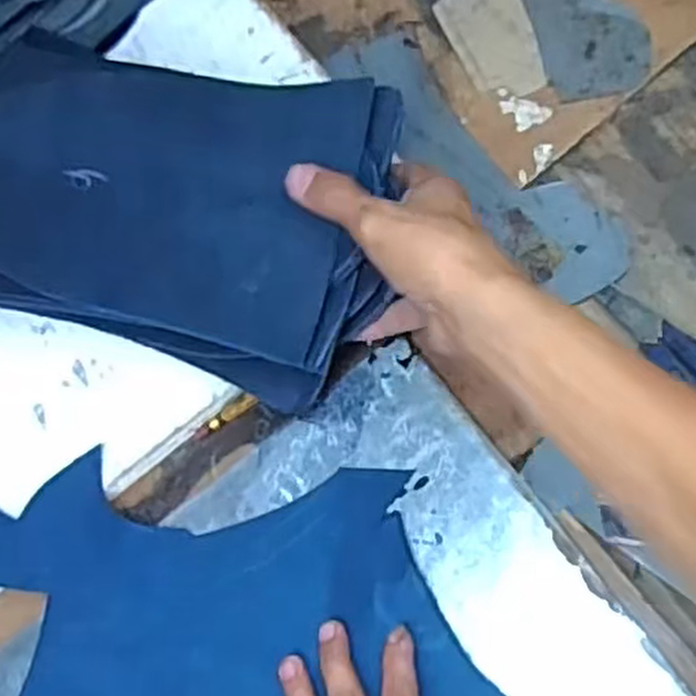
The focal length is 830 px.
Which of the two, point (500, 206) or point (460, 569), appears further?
point (500, 206)

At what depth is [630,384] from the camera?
1.105 feet

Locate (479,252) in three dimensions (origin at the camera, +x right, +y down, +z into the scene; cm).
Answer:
(6.1, -4.3, 38.6)

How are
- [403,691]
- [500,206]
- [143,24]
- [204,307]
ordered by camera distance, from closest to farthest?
1. [403,691]
2. [204,307]
3. [500,206]
4. [143,24]

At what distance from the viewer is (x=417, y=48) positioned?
0.602m

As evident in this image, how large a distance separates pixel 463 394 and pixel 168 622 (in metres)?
0.221

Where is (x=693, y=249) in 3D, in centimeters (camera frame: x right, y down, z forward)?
(21.5, -6.2, 50.5)

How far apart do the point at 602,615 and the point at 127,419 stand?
310 mm

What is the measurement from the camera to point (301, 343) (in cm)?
45.2

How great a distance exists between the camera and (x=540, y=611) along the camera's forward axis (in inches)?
17.14

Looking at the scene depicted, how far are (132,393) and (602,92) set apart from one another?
35.9 centimetres

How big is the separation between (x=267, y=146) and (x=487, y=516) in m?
0.240

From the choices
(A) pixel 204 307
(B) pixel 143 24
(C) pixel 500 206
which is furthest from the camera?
(B) pixel 143 24

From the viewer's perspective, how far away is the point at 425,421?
49.4 centimetres

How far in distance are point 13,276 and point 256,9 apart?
0.767 feet

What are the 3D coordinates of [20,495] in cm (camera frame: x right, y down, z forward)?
(-19.6, 9.2, 53.5)

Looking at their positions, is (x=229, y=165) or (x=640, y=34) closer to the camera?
(x=229, y=165)

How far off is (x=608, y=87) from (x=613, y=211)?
9.3cm

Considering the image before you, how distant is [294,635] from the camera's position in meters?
0.475

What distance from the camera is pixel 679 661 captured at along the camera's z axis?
405mm

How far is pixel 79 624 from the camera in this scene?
51.5 cm

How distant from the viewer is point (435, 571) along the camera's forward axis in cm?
46.3

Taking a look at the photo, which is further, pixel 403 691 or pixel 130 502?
pixel 130 502
